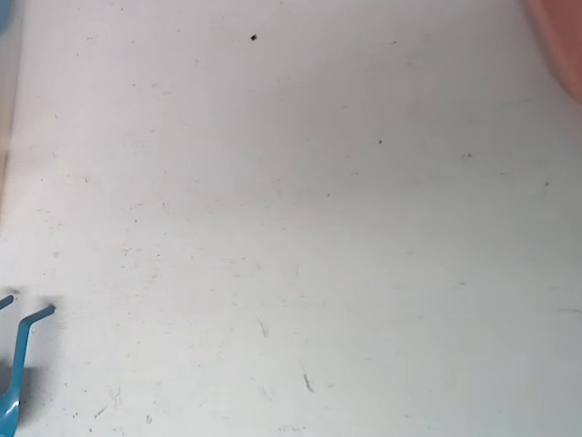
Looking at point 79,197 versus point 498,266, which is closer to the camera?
point 498,266

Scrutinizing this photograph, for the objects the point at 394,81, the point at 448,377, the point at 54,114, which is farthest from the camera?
the point at 54,114

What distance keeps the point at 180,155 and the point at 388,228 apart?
0.12m

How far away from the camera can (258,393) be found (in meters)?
0.26

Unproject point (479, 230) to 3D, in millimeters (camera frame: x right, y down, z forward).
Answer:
(79, 6, 260)

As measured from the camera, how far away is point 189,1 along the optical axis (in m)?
0.30

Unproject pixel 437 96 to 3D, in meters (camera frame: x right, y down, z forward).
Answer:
(0.064, -0.054, 0.272)

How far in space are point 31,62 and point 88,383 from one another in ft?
0.69

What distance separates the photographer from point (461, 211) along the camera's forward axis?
26.2 cm

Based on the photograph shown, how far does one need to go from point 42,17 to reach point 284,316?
0.25 meters

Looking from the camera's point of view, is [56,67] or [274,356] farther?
[56,67]

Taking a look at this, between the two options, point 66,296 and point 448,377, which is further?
point 66,296

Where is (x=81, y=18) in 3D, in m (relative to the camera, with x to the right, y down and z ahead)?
(-0.140, -0.127, 0.313)

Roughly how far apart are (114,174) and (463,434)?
21.7 cm

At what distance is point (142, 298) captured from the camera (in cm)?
27.7

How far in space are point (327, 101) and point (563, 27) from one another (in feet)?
0.32

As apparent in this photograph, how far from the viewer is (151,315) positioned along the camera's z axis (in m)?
0.28

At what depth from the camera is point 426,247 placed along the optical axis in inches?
10.29

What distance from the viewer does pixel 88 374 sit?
276 millimetres

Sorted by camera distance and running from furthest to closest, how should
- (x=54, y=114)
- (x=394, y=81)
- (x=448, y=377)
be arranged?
(x=54, y=114) > (x=394, y=81) > (x=448, y=377)

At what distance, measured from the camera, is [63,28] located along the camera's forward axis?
12.42 inches

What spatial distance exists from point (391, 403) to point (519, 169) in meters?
0.11

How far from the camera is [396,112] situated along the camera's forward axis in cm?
27.3
